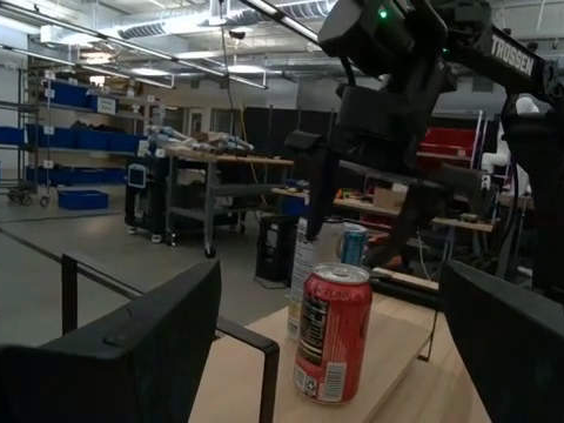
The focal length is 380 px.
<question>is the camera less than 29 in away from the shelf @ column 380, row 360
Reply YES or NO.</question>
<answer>YES</answer>
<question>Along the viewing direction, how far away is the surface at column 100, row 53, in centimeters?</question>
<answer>513.2 cm</answer>
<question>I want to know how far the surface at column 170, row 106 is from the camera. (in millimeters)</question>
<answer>5116 mm</answer>
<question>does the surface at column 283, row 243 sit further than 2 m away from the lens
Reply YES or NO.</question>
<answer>YES</answer>
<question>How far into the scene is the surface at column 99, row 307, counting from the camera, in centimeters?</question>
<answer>242.0 cm</answer>
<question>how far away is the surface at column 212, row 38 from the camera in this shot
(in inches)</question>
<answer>195.6 in</answer>
